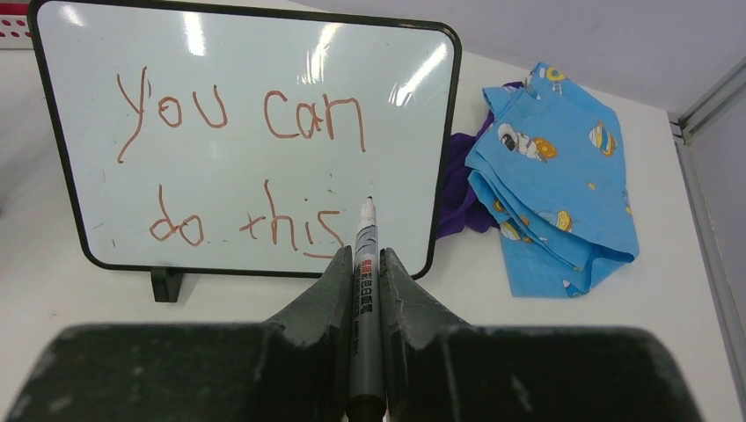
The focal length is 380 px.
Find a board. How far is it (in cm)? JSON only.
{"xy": [245, 116], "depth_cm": 28.4}
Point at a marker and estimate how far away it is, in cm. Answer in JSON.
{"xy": [366, 399], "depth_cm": 8.0}
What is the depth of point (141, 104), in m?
0.278
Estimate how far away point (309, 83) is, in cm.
27.8
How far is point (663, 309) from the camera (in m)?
0.396
